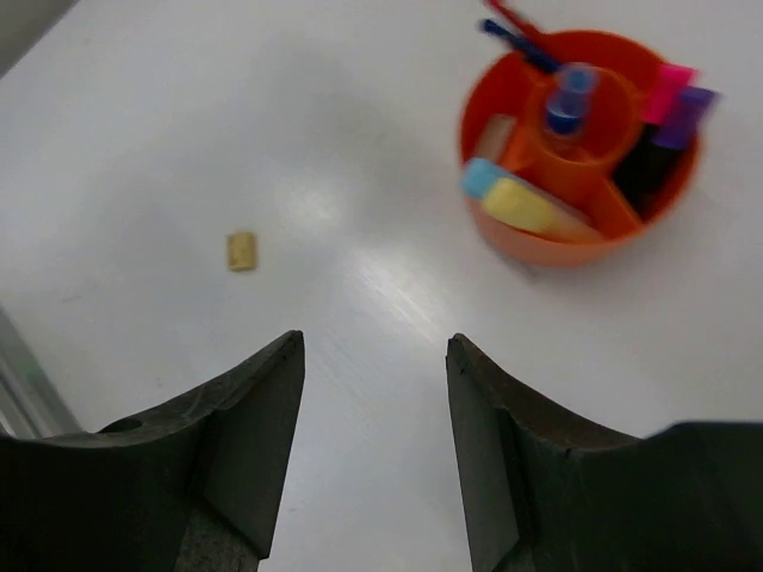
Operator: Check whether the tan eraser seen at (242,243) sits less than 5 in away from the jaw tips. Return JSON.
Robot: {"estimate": false}
